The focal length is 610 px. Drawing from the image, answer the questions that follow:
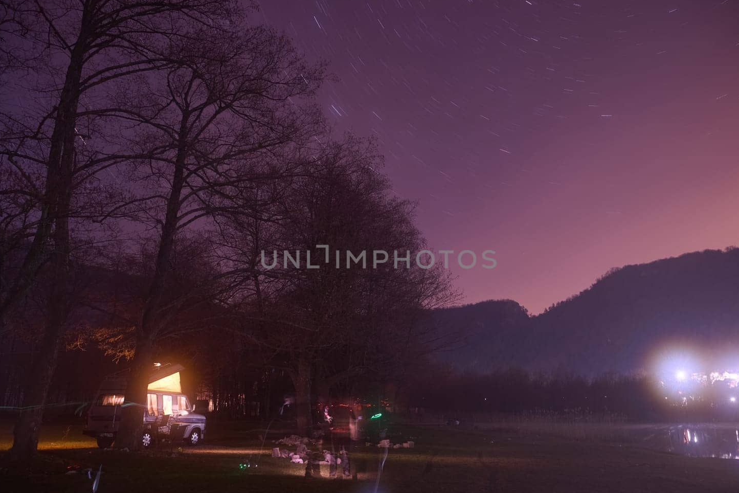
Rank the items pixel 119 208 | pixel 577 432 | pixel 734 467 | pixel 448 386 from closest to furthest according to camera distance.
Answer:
pixel 119 208
pixel 734 467
pixel 577 432
pixel 448 386

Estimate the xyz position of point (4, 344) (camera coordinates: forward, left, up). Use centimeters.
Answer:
(3674, 2184, -587)

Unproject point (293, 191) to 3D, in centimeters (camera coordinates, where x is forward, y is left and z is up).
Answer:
(1514, 188, 135)

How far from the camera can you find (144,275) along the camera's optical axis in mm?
24391

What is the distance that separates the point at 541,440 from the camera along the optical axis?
28.9 metres

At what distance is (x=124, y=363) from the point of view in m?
39.4

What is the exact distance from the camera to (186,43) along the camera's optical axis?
11445 millimetres

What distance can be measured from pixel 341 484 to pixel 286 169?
7018mm

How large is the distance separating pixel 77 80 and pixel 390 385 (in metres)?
33.8

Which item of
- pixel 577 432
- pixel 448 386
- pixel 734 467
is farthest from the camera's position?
pixel 448 386

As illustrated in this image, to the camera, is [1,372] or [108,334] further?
[1,372]

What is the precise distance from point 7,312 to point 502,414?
168 feet

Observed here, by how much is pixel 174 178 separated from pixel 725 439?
31.6 meters

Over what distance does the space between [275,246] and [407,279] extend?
1450 centimetres

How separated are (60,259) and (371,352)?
18523 millimetres

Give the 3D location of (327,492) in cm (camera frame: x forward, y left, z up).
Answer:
(1066, 74, -432)

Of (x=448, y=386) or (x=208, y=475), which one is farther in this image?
(x=448, y=386)

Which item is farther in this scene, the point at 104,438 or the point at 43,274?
the point at 104,438

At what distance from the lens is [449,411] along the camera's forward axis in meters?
62.7

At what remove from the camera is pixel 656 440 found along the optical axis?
104 feet

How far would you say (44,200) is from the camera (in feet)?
28.1

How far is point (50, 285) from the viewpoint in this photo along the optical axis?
1472 centimetres

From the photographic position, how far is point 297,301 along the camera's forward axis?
59.7 ft
